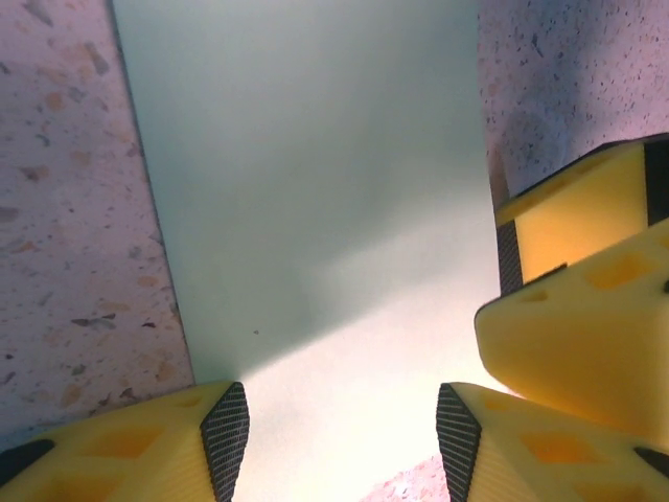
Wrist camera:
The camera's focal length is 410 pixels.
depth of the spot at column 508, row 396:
3.1 inches
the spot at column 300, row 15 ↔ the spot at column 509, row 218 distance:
3.3 inches
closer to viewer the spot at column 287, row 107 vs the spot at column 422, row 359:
The spot at column 287, row 107
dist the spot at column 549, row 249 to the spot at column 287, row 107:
3.5 inches
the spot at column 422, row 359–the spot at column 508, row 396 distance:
2.3 inches
